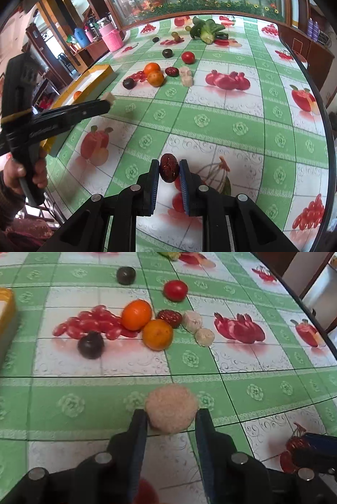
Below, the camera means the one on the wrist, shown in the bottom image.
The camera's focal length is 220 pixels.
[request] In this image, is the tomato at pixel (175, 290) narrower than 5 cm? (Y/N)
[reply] Y.
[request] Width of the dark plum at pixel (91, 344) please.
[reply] Approx. 2.6 cm.
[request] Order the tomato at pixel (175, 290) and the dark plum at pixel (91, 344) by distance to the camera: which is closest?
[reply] The dark plum.
